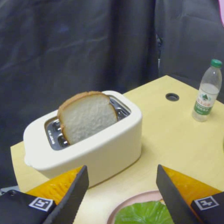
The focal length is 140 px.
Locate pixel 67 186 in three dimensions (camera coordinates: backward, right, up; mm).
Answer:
(-95, -37, -66)

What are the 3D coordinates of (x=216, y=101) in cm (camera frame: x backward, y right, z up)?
(-49.2, 44.1, 5.4)

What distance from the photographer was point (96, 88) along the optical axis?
2.255ft

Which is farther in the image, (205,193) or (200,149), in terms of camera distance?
(200,149)

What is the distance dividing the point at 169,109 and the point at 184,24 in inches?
18.92

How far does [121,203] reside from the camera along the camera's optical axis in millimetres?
228

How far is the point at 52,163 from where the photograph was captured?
177 mm

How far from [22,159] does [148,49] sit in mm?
775

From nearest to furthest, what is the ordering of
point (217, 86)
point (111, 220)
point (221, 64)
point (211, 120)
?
point (111, 220), point (221, 64), point (217, 86), point (211, 120)

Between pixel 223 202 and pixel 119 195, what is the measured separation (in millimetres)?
266

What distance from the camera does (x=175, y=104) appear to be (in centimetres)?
50.0

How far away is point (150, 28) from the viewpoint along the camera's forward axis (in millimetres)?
579

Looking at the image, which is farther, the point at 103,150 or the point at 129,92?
the point at 129,92

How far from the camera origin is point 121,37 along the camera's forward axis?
1.923 ft

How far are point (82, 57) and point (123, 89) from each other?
12.01 inches

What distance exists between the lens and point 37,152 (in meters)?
0.186

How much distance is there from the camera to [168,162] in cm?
31.7

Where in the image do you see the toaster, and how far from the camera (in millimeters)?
[102,151], 216 millimeters
